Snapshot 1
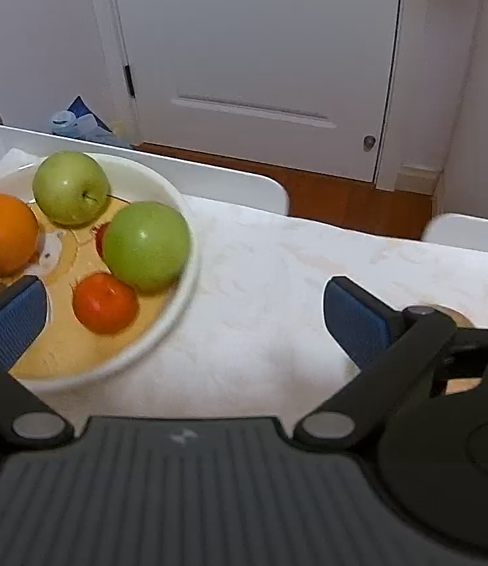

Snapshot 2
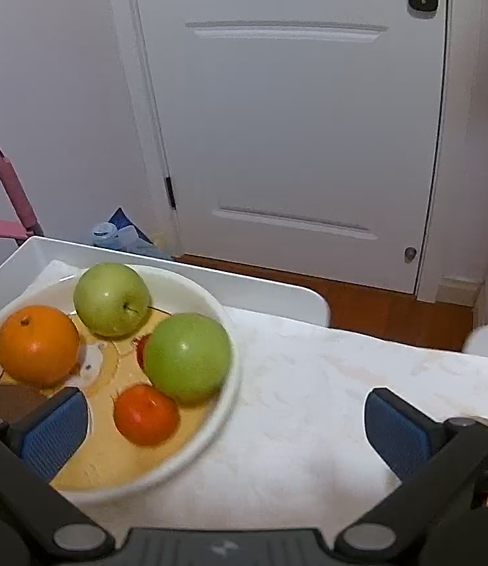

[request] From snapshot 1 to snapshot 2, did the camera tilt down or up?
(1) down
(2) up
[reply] (2) up
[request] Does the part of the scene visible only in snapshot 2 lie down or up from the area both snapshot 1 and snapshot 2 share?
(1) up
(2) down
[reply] (1) up
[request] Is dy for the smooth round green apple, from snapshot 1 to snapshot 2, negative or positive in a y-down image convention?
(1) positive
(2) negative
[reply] (1) positive
